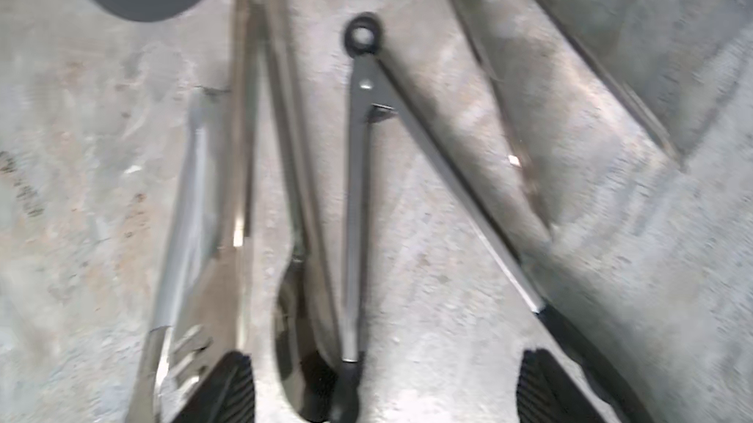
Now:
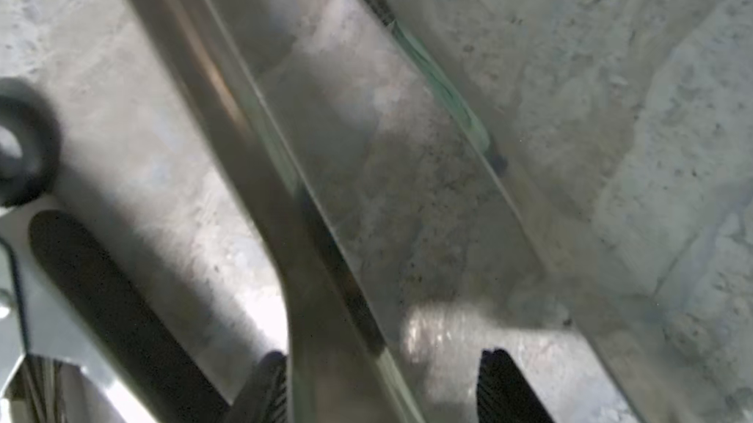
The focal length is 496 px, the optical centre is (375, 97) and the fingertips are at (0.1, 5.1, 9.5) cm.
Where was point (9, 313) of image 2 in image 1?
[368, 87]
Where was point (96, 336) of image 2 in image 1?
[400, 98]
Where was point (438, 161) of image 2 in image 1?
[540, 45]
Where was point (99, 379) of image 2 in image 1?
[399, 114]
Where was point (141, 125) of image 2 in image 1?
[416, 31]
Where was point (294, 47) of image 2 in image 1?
out of view
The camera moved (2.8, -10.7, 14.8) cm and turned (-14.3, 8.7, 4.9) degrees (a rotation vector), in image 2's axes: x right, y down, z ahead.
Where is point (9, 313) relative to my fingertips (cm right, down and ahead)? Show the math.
Same point in image 1: (368, 87)
Lens distortion: small
Without the rotation = (368, 87) rotated by (14.3, -8.7, -4.9) degrees = (284, -37)
Parallax in y = -37 - 313 = -350 px
Pixels from centre = -37 - 97 = -134 px
Depth = (focal length * move down - pixels from centre * move ahead) / parallax = (496 * (-10.7) - (-134) * 14.8) / (-350) = (-5307.2 - (-1983.2)) / (-350) = -3324 / (-350) = 9.5 cm
Right of the camera ≈ -7.1 cm
Down from the camera ≈ 3.9 cm
From the fingertips = (right, down, depth) - fingertips = (-7.1, 3.9, 9.5) - (0.1, 5.1, 9.5) = (-7.2, -1.2, 0.0) cm
Between the fingers? no
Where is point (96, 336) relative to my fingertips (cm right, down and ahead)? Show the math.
Same point in image 1: (400, 98)
Lens distortion: small
Without the rotation = (400, 98) rotated by (14.3, -8.7, -4.9) degrees = (318, -28)
Parallax in y = -28 - 336 = -364 px
Pixels from centre = -28 - 97 = -125 px
Depth = (focal length * move down - pixels from centre * move ahead) / parallax = (496 * (-10.7) - (-125) * 14.8) / (-364) = (-5307.2 - (-1850)) / (-364) = -3457.2 / (-364) = 9.5 cm
Right of the camera ≈ -5.4 cm
Down from the camera ≈ 4.3 cm
From the fingertips = (right, down, depth) - fingertips = (-5.4, 4.3, 9.5) - (0.1, 5.1, 9.5) = (-5.5, -0.8, 0.0) cm
Between the fingers? no
